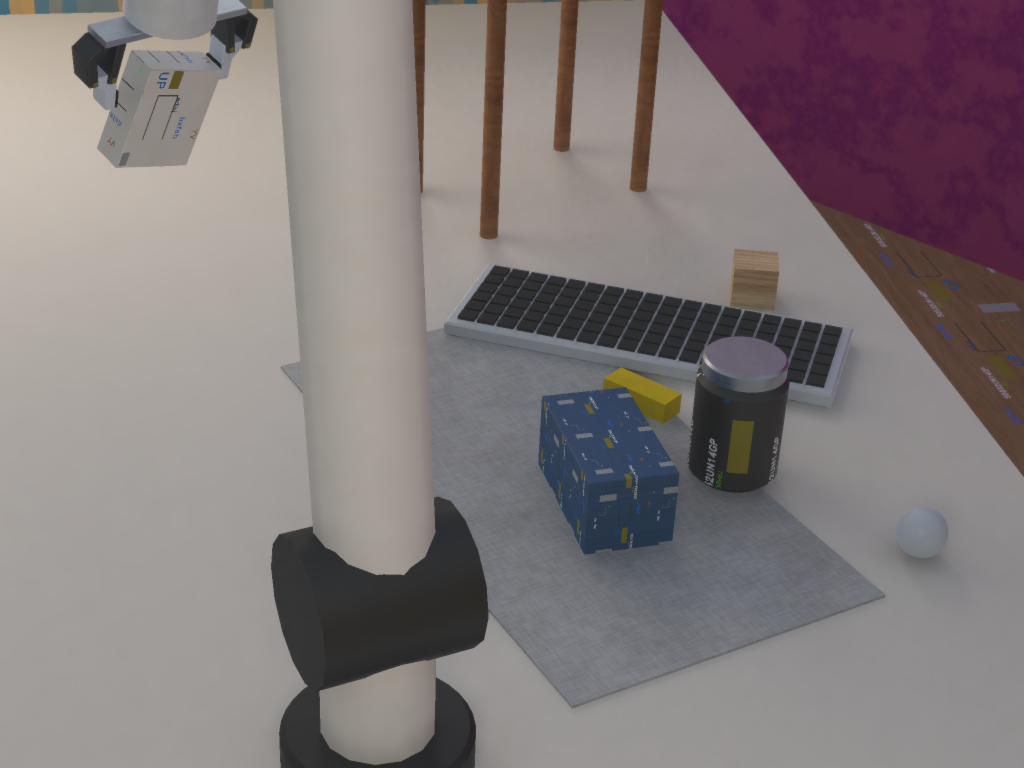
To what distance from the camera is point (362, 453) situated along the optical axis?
977mm

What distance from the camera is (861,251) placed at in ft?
12.834

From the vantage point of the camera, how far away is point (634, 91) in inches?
85.01

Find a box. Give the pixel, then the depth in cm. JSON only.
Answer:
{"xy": [159, 108], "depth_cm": 129.0}

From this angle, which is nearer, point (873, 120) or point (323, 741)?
point (323, 741)

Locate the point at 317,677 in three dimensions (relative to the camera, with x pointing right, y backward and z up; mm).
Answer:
(-114, -1022, -172)

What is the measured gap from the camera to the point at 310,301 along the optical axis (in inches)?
37.42

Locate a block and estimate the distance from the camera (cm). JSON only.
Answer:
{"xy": [646, 394], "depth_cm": 149.6}

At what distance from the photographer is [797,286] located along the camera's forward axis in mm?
1727

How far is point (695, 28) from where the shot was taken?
4192mm

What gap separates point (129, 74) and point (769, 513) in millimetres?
595

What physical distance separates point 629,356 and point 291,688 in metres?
0.509

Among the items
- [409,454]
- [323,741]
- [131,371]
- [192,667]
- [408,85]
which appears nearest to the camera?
[408,85]

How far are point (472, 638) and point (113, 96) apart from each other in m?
0.494

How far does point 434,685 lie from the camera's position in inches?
42.56

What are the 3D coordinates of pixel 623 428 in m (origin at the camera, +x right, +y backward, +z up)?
(0.087, -1.360, -0.035)

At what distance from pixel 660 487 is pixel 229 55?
18.05 inches

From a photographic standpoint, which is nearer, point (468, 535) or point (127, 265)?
point (468, 535)

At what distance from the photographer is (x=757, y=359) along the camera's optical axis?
137.3cm
